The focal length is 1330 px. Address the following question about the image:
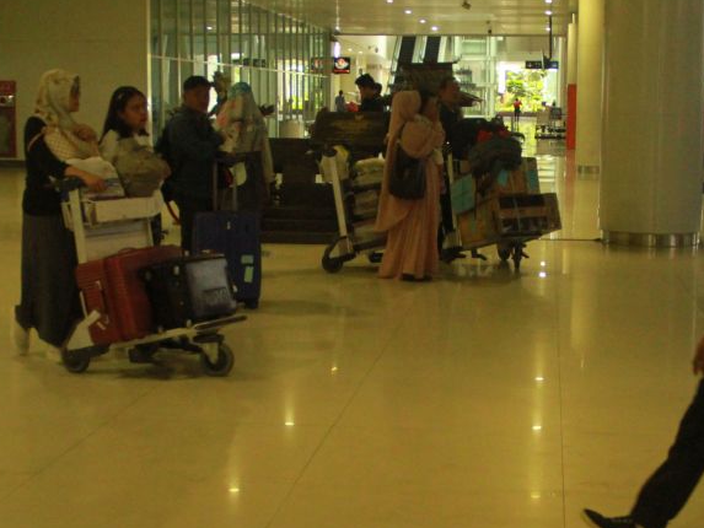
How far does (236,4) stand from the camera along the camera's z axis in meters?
38.3

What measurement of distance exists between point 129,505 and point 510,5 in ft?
119

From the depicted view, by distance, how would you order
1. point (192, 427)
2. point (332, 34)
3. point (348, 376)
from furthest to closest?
1. point (332, 34)
2. point (348, 376)
3. point (192, 427)

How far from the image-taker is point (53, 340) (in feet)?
24.3

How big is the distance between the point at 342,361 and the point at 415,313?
1.82m

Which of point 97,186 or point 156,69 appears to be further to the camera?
point 156,69

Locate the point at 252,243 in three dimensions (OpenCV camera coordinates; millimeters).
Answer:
(-688, -138, 9309)

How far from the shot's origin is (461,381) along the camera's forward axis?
698 centimetres

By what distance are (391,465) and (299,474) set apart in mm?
387

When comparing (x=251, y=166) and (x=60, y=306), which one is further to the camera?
(x=251, y=166)

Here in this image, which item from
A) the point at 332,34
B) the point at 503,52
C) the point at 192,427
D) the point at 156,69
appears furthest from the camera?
the point at 503,52

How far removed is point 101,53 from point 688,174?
19.1m

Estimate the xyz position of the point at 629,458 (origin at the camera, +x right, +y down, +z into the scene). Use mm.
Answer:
(1151, 807, 5445)

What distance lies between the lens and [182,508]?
4776 mm

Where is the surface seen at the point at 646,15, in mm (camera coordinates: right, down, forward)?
(2881, -2429, 13013)

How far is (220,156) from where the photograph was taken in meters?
9.60

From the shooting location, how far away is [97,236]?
7397 millimetres

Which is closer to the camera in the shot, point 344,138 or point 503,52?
point 344,138

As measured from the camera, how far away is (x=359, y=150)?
13.4 m

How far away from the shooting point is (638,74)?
13.1m

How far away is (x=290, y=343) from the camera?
8.12 metres

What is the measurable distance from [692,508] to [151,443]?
90.5 inches

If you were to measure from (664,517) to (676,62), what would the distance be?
9.57 metres
